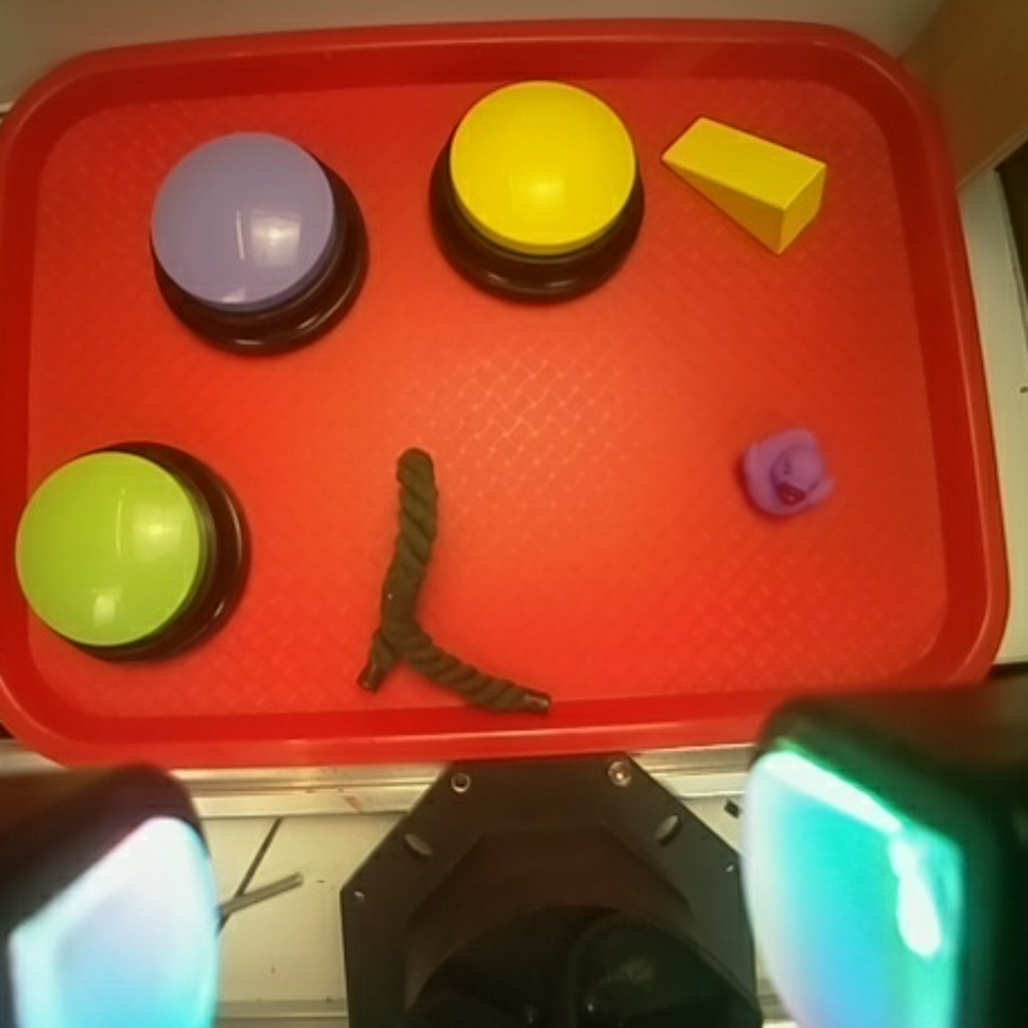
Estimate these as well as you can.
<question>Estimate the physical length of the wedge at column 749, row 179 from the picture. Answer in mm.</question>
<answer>71 millimeters.</answer>
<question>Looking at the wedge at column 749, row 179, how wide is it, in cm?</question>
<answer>3.8 centimeters.</answer>
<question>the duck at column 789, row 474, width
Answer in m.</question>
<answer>0.035 meters.</answer>
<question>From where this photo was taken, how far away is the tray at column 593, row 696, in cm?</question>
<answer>31.3 centimeters.</answer>
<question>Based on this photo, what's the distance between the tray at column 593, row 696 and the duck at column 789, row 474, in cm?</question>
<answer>12.6 centimeters.</answer>
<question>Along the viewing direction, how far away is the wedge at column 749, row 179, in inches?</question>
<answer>12.6 inches.</answer>
